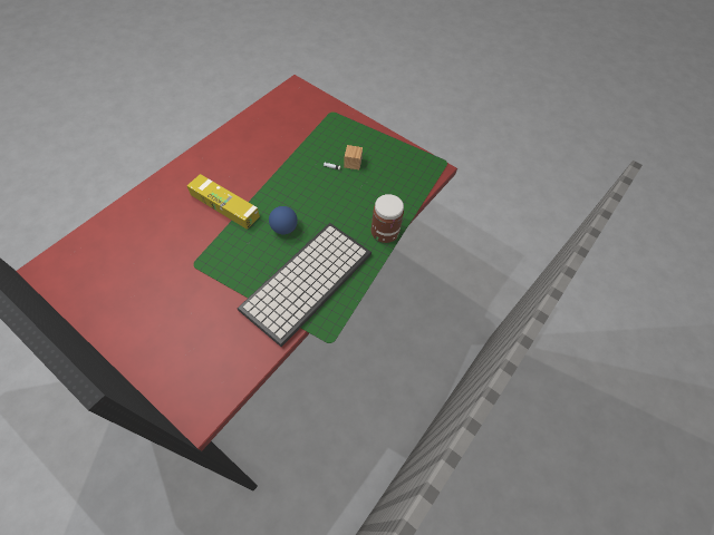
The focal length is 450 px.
camera to the jar at 387,219 distance pls
Options: 0.99 m | 1.96 m | 3.88 m
0.99 m
point 70,172 further than 5 m from cam
Options: Yes | No
No
closer one? the ball at 282,220 / point 591,419
Options: the ball at 282,220 | point 591,419
the ball at 282,220
